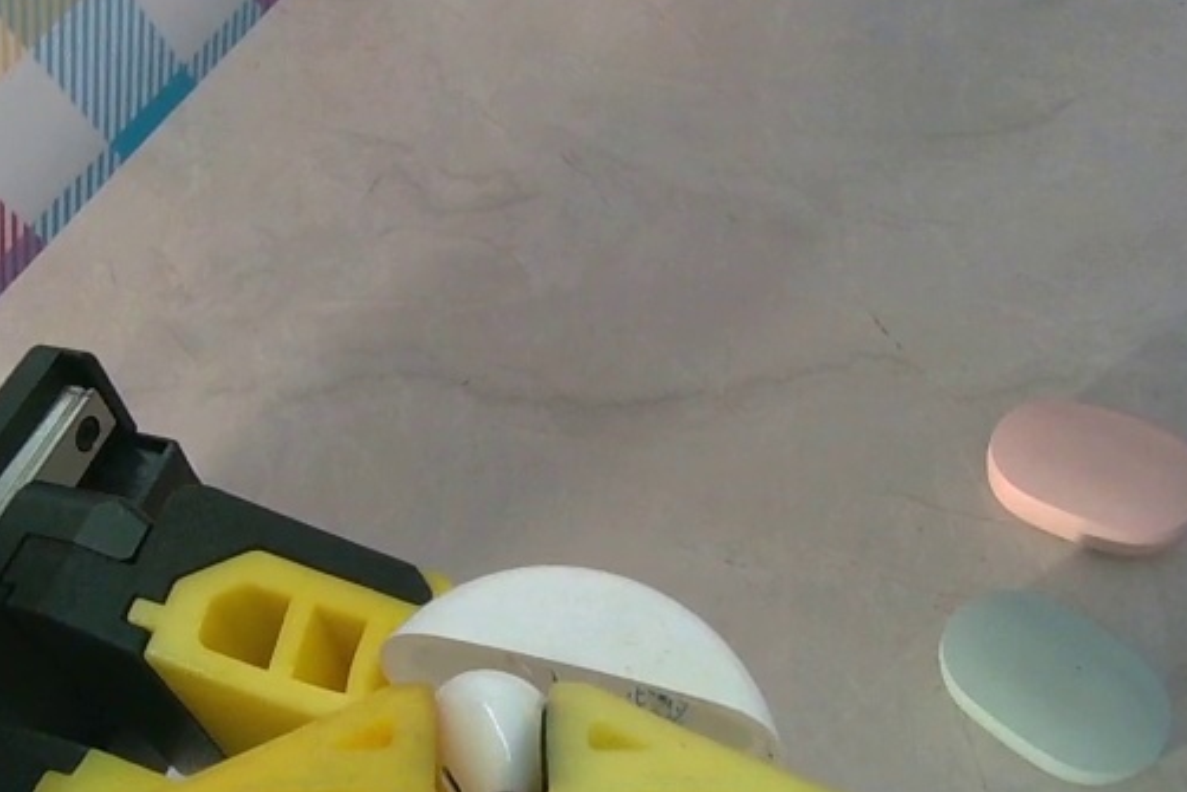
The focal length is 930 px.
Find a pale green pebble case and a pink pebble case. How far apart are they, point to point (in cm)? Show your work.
Pale green pebble case: pixel (1055, 684), depth ≈ 26.1 cm
Pink pebble case: pixel (1095, 476), depth ≈ 28.9 cm
Offset across the image ≈ 6.4 cm
Depth offset = 28.9 - 26.1 = 2.8 cm
Straight-line distance = √(offset across the image² + depth offset²) = √(6.4² + 2.8²) = 7.0 cm
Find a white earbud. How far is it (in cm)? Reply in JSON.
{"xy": [493, 741], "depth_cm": 8.3}
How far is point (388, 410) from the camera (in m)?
0.440
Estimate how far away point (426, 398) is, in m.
0.435
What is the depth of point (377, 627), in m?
0.125
